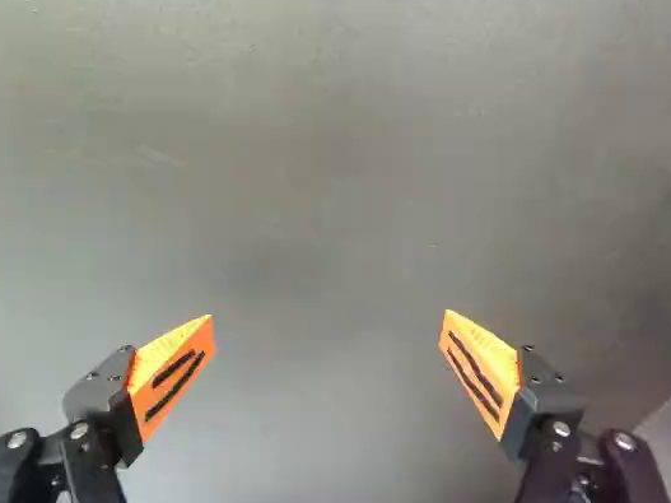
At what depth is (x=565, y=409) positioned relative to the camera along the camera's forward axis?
112mm

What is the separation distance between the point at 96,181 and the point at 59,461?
0.829 feet

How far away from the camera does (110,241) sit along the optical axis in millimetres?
299

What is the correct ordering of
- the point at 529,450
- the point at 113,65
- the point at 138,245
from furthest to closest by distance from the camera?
the point at 138,245
the point at 113,65
the point at 529,450

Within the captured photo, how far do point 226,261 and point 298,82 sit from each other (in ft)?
0.660

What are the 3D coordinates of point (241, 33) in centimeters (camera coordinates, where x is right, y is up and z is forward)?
(-7.5, 17.2, 23.4)

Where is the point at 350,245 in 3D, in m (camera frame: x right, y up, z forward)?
(0.017, 0.007, 0.360)

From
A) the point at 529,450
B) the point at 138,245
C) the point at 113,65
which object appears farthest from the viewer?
the point at 138,245

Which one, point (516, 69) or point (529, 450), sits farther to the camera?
point (516, 69)

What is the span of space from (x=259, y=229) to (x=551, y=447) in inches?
11.39

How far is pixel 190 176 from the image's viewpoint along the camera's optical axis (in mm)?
283

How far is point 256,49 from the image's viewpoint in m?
0.242

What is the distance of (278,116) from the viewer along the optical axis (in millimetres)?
272

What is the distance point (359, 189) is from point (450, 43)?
15.1 centimetres

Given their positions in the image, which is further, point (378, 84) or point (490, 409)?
point (378, 84)

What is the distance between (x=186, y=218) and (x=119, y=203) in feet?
0.201

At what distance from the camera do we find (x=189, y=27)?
224 millimetres

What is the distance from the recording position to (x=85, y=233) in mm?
289

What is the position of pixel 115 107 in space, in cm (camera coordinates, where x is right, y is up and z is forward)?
(-18.2, 11.9, 23.9)

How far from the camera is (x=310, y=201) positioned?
323 millimetres

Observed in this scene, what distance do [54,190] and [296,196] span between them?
222 millimetres

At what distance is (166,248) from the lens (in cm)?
31.7
